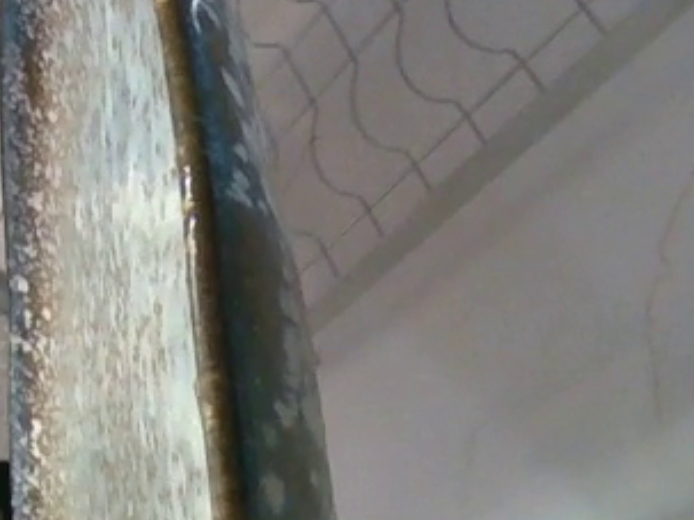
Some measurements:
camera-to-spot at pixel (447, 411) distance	0.497 metres.
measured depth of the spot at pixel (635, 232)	0.437 metres.
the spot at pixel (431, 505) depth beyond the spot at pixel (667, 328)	0.075 metres.
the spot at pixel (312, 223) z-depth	0.531 metres.
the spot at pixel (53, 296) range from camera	0.242 metres.
